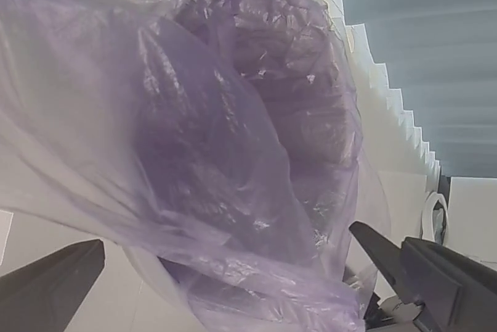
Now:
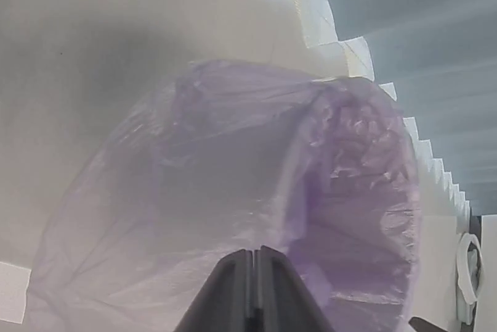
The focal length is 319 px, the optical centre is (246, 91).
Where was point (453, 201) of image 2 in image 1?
[423, 159]
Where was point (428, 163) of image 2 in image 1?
[398, 115]
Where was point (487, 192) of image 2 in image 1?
[457, 152]
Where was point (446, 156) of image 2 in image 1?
[416, 109]
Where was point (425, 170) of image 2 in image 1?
[395, 122]
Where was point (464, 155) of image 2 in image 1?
[435, 110]
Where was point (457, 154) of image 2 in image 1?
[427, 108]
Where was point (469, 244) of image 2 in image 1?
[436, 203]
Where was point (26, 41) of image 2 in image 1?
out of view
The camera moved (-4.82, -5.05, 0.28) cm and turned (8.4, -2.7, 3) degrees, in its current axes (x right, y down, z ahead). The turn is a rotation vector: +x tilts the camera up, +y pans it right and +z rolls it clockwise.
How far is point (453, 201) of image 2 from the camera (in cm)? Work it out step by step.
In image 1: (423, 159)
Lens distortion: too large to triangulate
Depth ≈ 143.1 cm
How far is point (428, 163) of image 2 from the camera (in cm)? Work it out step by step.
In image 1: (398, 115)
Lens distortion: too large to triangulate
Depth ≈ 113.7 cm
